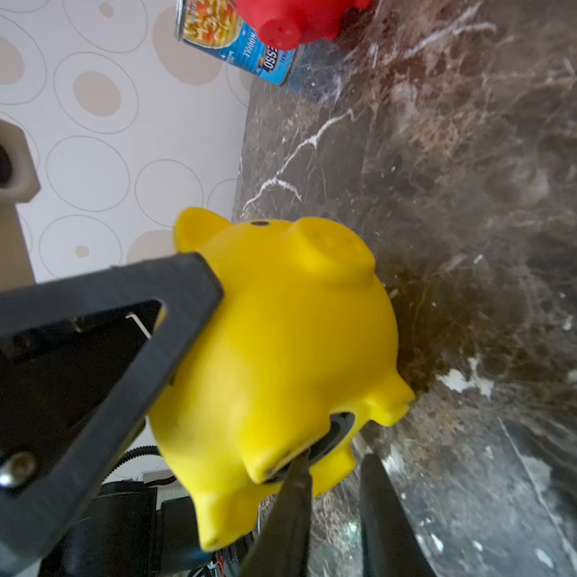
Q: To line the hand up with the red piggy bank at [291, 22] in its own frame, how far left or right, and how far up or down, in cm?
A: The alignment correction needed for the red piggy bank at [291, 22] in gripper coordinates is 3.0 centimetres to the left and 13.5 centimetres up.
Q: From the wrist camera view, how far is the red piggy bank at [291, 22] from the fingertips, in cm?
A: The distance from the fingertips to the red piggy bank at [291, 22] is 23.1 centimetres.
